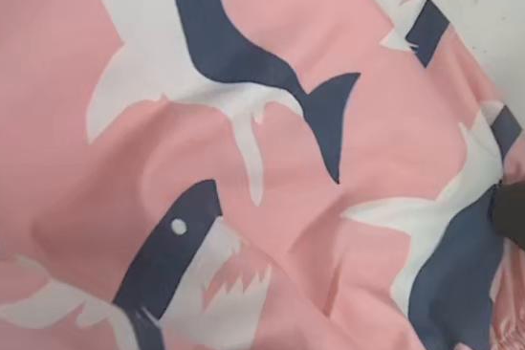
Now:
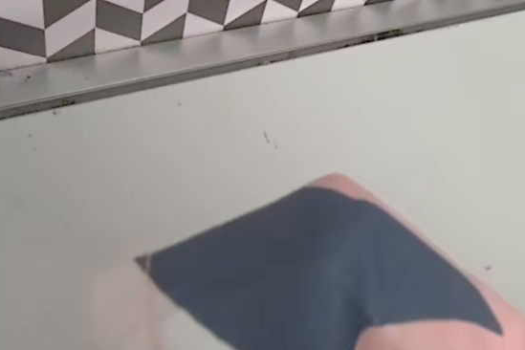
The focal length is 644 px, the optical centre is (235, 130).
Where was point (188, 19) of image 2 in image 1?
out of view
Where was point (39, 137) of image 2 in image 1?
out of view
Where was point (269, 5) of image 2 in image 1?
out of view
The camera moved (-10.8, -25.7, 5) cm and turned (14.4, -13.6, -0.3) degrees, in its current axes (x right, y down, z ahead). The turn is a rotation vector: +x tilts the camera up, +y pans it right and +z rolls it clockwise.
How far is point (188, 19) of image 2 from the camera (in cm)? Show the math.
Same point in image 1: out of view, so can't triangulate
Depth: about 34.3 cm
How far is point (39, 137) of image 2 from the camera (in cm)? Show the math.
Same point in image 1: out of view, so can't triangulate
Depth: about 29.6 cm
